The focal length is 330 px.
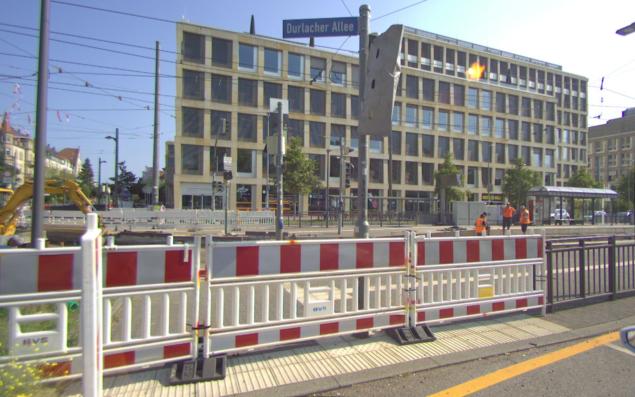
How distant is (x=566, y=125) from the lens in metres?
72.0

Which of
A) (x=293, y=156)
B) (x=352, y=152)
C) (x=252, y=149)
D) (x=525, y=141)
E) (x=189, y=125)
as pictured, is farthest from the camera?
(x=525, y=141)

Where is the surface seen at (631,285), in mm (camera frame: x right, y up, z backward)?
(5053, -1319, -5274)

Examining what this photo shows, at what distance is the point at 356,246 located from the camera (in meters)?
3.35

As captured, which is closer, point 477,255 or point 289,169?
point 477,255

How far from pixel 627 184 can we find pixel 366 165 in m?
43.4

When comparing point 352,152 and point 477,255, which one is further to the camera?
point 352,152

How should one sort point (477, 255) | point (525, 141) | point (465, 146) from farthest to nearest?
point (525, 141) → point (465, 146) → point (477, 255)

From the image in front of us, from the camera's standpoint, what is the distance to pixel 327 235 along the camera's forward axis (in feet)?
52.5

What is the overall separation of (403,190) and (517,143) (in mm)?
22572

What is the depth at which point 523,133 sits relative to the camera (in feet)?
173

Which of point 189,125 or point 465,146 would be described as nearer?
point 189,125

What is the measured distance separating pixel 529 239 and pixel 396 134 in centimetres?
4050

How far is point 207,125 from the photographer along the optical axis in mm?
34052

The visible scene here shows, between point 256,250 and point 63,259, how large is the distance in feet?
22.3

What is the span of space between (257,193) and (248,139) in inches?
227

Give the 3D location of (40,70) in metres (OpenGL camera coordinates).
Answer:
(-2.06, 0.93, -2.40)

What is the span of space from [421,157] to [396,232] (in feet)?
97.3

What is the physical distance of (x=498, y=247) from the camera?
4.06 m

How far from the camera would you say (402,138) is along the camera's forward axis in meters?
43.2

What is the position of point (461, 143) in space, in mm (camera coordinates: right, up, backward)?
(20457, 8056, -47181)

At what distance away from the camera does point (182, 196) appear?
110ft

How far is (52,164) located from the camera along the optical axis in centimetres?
225
